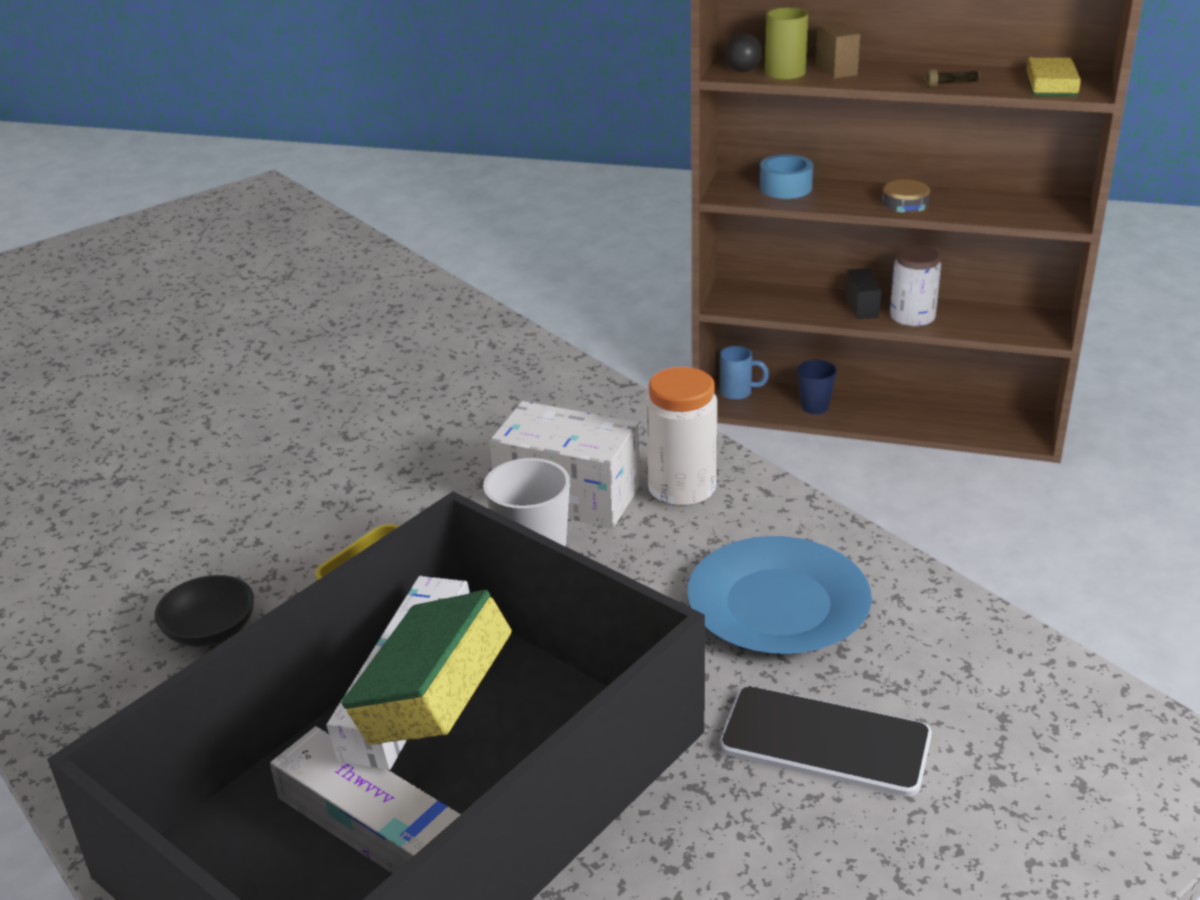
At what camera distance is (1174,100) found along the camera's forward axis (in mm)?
3517

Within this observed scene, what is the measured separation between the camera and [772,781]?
1028 millimetres

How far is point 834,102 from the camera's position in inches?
101.93

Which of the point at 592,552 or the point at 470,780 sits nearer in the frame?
the point at 470,780

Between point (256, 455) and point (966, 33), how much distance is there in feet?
5.329

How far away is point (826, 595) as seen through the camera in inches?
47.13

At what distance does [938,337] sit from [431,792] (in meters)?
1.826

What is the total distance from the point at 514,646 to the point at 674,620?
194 millimetres

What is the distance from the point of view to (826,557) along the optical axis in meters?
1.227

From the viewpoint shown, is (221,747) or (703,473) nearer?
(221,747)

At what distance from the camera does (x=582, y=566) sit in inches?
41.85

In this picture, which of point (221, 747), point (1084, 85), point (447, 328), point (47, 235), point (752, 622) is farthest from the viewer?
point (47, 235)

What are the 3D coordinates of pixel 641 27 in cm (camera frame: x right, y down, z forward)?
(11.4, -116.3, 379.4)

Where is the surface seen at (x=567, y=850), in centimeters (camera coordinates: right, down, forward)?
(-2.3, 28.0, 96.4)

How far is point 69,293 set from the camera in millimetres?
1753

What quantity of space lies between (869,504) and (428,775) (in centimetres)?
169.4

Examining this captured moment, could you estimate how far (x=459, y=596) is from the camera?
100.6 centimetres

